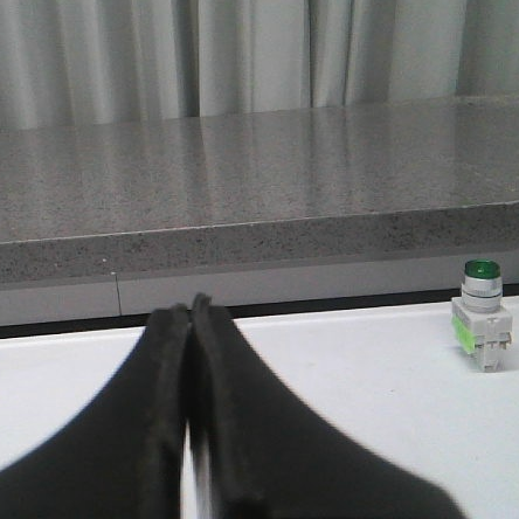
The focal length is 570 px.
- From end to end, how long is the green-capped switch (inches)?
= 3.3
- How far from the camera would you say the green-capped switch is (inches)?
= 16.8
